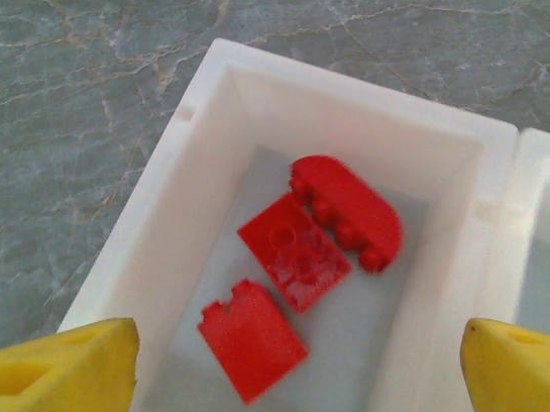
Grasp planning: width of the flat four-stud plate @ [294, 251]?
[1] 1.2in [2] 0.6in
1
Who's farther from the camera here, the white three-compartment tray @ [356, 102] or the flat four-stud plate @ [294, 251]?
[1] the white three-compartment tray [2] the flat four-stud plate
2
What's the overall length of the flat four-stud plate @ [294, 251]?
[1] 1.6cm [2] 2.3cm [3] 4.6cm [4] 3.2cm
3
